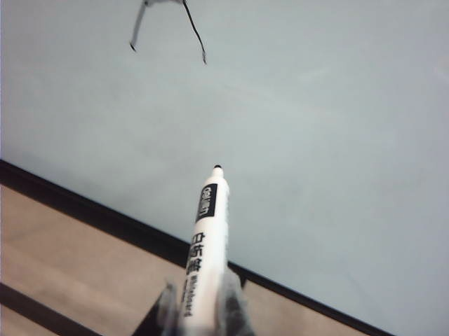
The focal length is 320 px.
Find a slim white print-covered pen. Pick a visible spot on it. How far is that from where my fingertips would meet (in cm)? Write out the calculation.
Where the fingertips would meet: at (198, 290), depth ≈ 9.6 cm
Slim white print-covered pen: at (208, 258), depth ≈ 10.9 cm
Forward = object depth − fingertip depth = 10.9 − 9.6 = 1.3 cm
Right of the fingertips ≈ 0.2 cm
Down from the fingertips ≈ -0.6 cm
Distance = √(forward² + right² + down²) = √(1.3² + 0.2² + (-0.6)²) = 1.4 cm
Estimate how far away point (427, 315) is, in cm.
31.9
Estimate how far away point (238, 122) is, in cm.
30.5
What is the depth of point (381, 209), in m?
0.290
